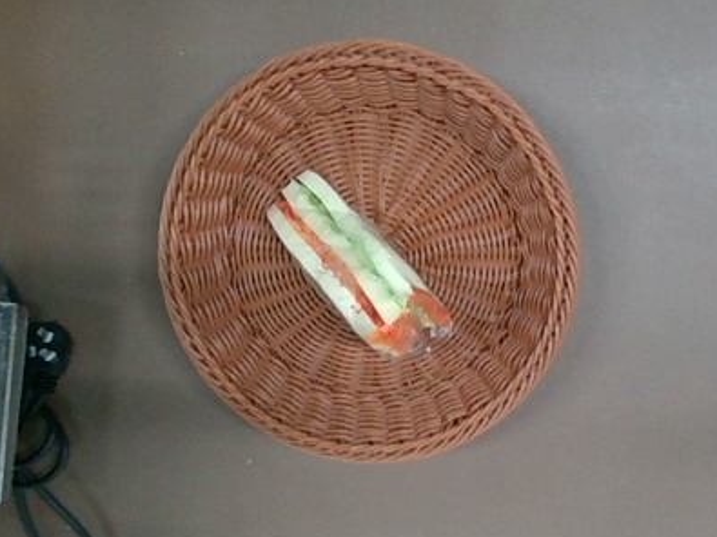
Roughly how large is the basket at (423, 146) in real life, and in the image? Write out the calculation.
Real size ≈ 29.2 cm
Edges: (369, 40), (369, 459)
Size in pixels = 459 − 40 = 419 px
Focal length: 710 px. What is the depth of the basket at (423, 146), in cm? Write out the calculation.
Distance = focal length × real size ÷ size in pixels = 710 × 29.2 ÷ 419 = 49.5 cm
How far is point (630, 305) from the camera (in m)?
0.558
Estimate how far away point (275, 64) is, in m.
0.452
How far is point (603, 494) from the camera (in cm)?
60.0
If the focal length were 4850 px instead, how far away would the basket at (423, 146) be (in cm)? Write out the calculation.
Distance = focal length × real size ÷ size in pixels = 4850 × 29.2 ÷ 419 = 338.0 cm
